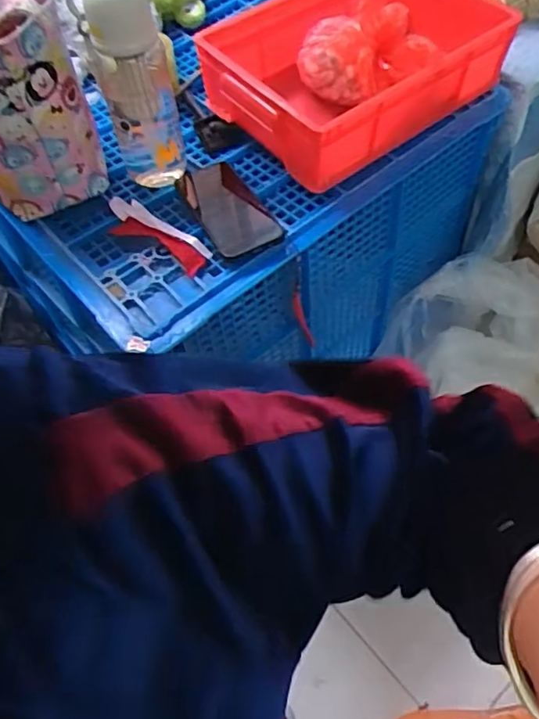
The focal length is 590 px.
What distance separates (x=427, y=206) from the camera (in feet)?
2.796

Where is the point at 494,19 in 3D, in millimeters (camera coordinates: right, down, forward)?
(285, -431, 717)

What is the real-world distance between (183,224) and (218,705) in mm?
547

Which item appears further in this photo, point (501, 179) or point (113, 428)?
point (501, 179)

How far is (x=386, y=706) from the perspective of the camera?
862 mm

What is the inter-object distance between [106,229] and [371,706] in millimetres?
761

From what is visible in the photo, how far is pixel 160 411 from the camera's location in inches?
8.88

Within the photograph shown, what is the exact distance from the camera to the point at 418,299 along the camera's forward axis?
37.79 inches

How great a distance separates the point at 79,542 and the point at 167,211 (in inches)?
22.61

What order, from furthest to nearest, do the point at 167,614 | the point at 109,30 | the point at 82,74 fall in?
the point at 82,74 → the point at 109,30 → the point at 167,614

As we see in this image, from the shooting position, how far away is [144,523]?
0.715ft

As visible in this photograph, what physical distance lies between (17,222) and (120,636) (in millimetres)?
603

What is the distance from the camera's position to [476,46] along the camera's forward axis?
0.693 m

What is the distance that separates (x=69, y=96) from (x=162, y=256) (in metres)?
0.198

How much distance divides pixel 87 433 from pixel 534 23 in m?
1.001

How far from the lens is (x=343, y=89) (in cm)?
72.6

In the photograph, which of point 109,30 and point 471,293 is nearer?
point 109,30

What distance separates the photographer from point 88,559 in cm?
20.8

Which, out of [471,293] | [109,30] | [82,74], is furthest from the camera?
[471,293]

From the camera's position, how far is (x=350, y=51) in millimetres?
721

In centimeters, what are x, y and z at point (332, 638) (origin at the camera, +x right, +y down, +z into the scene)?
(9.8, 42.7, 91.4)

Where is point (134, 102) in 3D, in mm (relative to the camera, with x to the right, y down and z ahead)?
(-150, -288, 651)

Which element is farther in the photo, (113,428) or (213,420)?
(213,420)
